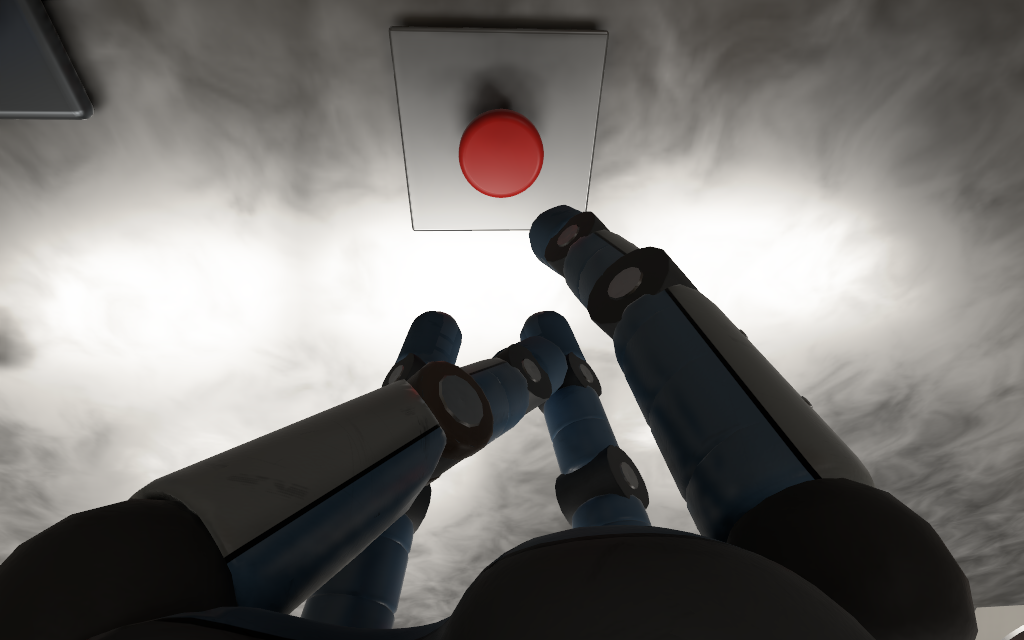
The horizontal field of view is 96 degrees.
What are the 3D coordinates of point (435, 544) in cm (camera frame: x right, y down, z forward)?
(-8.8, 25.9, 53.7)

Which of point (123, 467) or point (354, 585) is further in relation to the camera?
point (123, 467)

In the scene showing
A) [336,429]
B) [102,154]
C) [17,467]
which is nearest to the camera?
[336,429]

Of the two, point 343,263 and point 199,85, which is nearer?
point 199,85

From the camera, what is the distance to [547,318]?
18.7cm

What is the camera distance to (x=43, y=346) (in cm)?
33.5

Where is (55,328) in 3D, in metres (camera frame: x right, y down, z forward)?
(-0.321, 0.006, 0.326)

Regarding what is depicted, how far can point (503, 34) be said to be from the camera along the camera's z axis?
0.743ft

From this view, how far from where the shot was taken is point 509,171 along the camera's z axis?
240mm

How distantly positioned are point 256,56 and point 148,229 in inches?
5.24

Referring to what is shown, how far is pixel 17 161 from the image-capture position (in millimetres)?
258

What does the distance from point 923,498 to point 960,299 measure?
313 millimetres

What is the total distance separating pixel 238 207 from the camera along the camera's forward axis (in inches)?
11.06

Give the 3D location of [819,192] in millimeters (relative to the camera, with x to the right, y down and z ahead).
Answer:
(196, -81, 296)

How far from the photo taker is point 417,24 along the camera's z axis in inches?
9.04

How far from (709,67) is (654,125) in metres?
0.038

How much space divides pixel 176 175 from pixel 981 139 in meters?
0.478

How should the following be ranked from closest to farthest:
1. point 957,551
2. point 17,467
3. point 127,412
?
point 127,412
point 17,467
point 957,551

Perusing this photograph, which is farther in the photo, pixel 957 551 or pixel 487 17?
pixel 957 551

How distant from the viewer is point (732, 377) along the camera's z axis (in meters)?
0.069

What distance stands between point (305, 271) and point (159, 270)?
93 mm

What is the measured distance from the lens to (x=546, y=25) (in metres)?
0.233

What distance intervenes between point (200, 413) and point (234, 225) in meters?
0.189
